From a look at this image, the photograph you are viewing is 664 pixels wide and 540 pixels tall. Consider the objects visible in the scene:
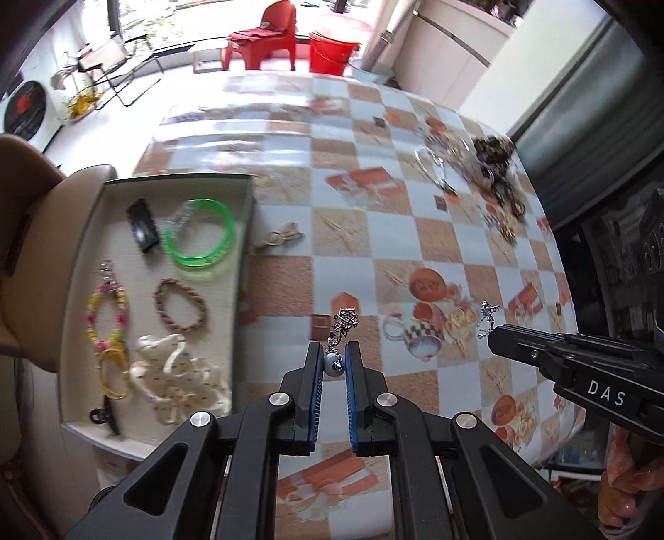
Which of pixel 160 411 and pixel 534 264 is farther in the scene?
pixel 534 264

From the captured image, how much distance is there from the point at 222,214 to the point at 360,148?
219mm

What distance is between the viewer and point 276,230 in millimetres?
264

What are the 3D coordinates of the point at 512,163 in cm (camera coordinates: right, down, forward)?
(41.7, -28.5, 44.6)

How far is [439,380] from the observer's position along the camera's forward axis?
0.823ft

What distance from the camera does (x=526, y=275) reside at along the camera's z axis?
0.339 m

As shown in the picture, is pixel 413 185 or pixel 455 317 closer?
pixel 455 317

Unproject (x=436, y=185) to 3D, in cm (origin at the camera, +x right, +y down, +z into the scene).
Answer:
(15.4, -15.0, 34.7)

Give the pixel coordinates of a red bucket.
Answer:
(334, 50)

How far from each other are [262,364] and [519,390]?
33.9 cm

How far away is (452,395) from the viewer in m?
0.248

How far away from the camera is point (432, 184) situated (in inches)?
13.61

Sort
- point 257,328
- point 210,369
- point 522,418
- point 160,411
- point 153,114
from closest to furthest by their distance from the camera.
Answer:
1. point 160,411
2. point 210,369
3. point 257,328
4. point 522,418
5. point 153,114

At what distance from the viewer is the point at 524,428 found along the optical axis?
0.247m

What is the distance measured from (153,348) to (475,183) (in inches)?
19.69

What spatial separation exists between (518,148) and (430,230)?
19.33 inches

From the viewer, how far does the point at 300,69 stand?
51.14 inches

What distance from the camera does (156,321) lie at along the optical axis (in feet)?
0.673
